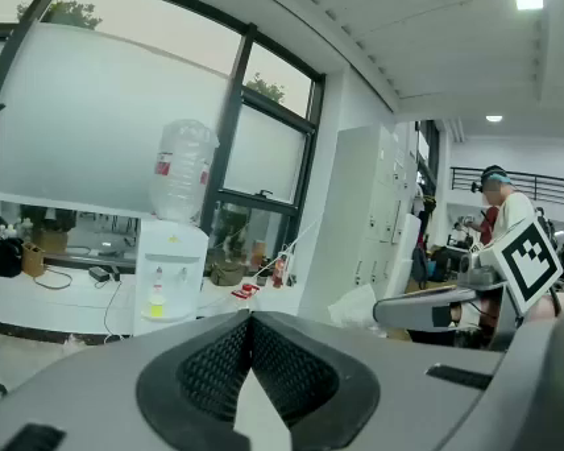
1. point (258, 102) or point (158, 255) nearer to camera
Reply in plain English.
Of point (258, 102) and point (158, 255), the one in front from the camera's view is point (158, 255).
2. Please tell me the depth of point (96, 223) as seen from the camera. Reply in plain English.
Along the camera's viewing axis, point (96, 223) is 107.2 cm out.
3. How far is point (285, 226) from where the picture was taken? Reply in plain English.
The distance between the lens and point (285, 226) is 209.3 cm.
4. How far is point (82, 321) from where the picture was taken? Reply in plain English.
The estimated depth of point (82, 321) from the camera is 72.9 cm.
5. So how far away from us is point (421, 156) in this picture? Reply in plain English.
Judging by eye, point (421, 156) is 379.5 cm from the camera.
